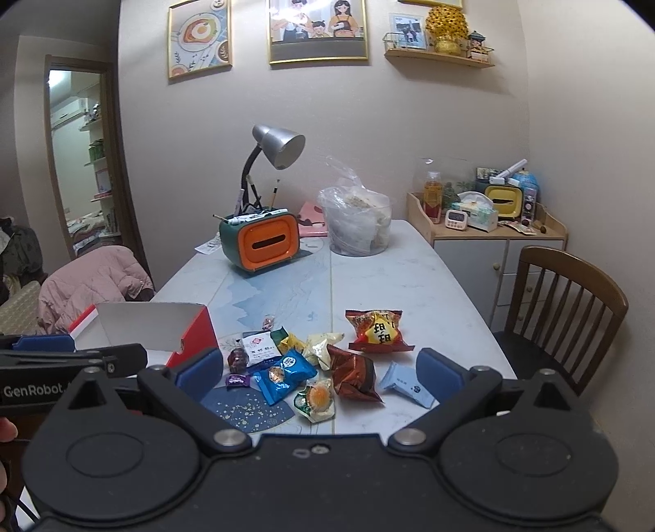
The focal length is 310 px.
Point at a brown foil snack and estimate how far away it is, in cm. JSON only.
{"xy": [353, 372], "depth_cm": 38.4}
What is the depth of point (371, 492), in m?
0.042
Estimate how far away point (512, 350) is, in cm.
86.7
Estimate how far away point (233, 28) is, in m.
0.875
